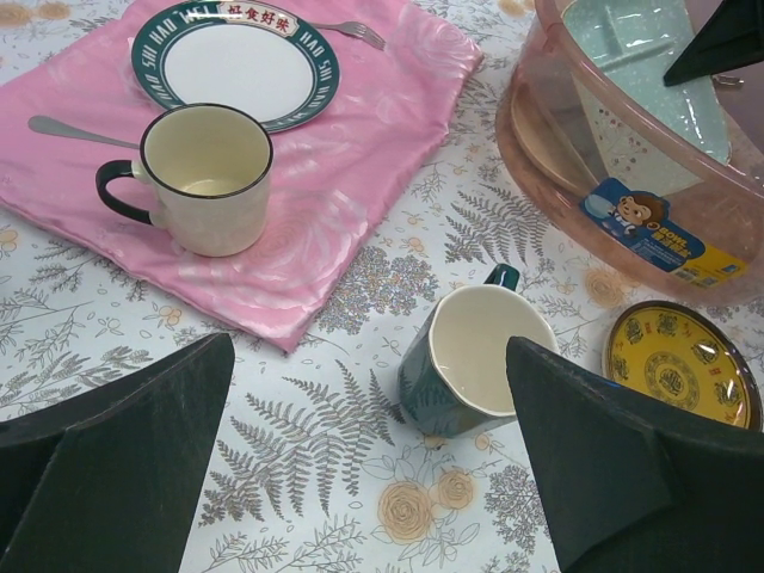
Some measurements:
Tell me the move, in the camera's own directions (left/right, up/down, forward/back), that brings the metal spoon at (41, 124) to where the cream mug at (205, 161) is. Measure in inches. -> 6 inches to the right, 2 inches down, 1 inch back
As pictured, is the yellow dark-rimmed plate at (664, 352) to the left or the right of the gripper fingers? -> Right
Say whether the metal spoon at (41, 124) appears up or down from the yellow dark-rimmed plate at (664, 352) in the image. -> Up
